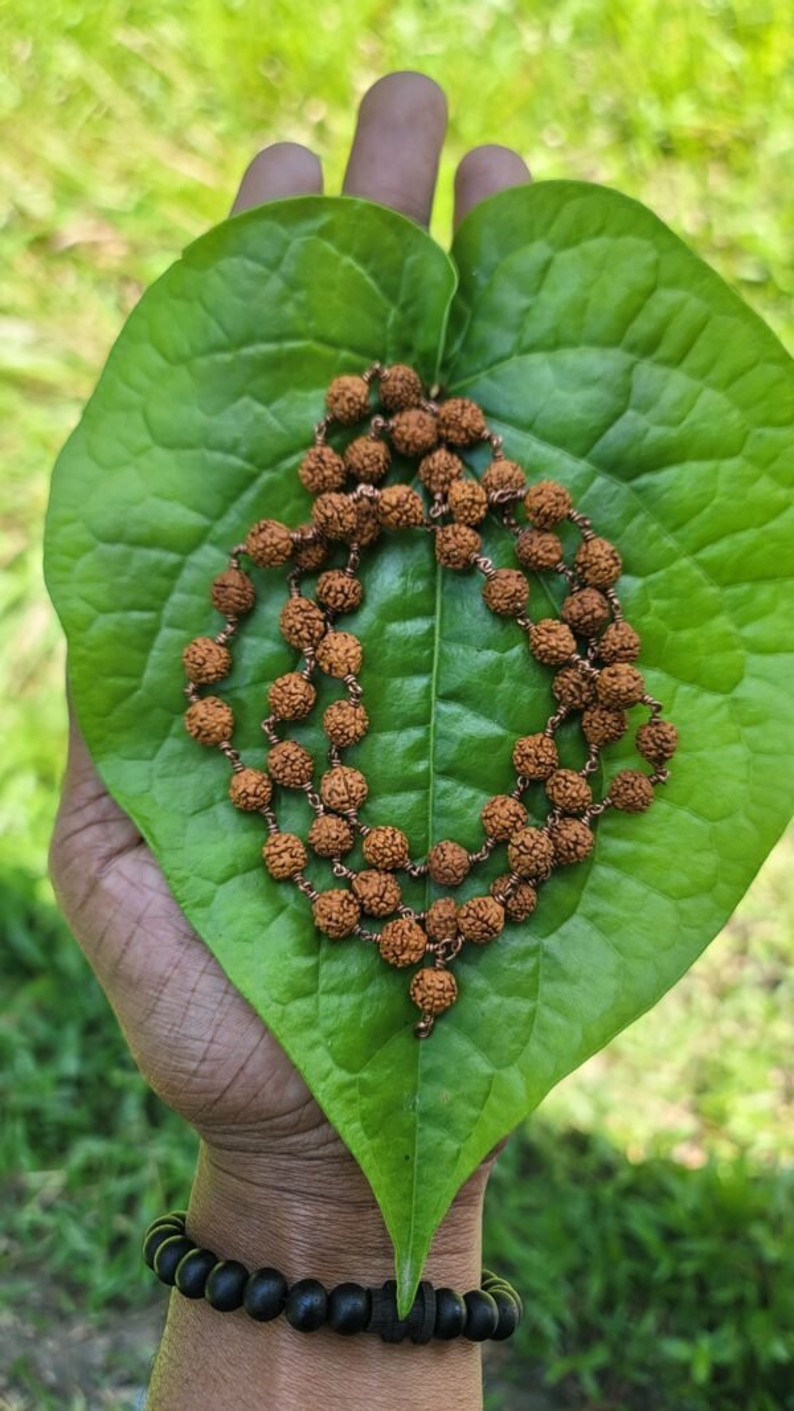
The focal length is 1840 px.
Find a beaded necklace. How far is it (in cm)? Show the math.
Location: (340, 657)
Endpoints: (402, 368), (430, 1029)
Size in the image = √((430 - 402)² + (1029 - 368)²) = 662 px
Real size ≈ 11.9 cm
Depth = focal length · real size / size in the image = 1840 · 11.9 / 662 = 33.1 cm
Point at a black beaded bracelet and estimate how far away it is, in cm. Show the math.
Location: (327, 1304)
Endpoints: (147, 1262), (516, 1326)
Size in the image = √((516 - 147)² + (1326 - 1262)²) = 375 px
Real size ≈ 6.9 cm
Depth = focal length · real size / size in the image = 1840 · 6.9 / 375 = 33.9 cm
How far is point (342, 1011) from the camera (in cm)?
31.9
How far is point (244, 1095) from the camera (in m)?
0.344
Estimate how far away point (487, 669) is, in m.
0.335
